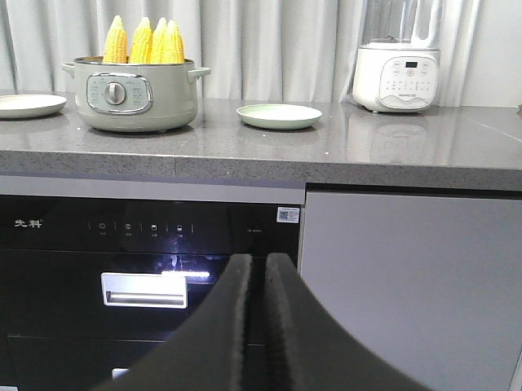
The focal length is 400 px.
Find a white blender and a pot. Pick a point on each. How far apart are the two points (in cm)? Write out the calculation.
White blender: at (395, 76), depth ~ 105.2 cm
Pot: at (120, 97), depth ~ 75.2 cm
Gap in the image plane ~ 62.0 cm
Depth gap = 105.2 - 75.2 = 30.0 cm
Straight-line distance = sqrt(gap in the image plane**2 + depth gap**2) = sqrt(62.0**2 + 30.0**2) = 68.9 cm
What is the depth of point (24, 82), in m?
1.28
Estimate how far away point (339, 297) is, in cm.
79.9
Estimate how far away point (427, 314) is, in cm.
79.1
